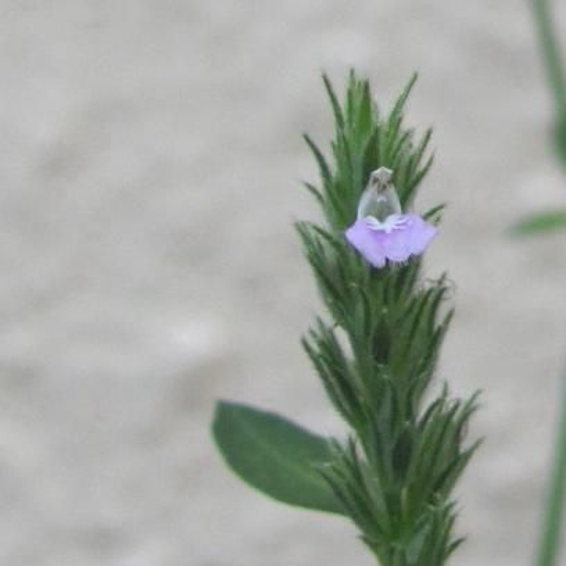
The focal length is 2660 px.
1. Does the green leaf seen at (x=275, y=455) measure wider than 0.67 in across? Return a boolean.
false
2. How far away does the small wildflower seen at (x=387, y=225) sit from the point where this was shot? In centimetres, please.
20.9 cm
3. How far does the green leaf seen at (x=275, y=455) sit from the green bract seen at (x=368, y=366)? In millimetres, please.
29 mm
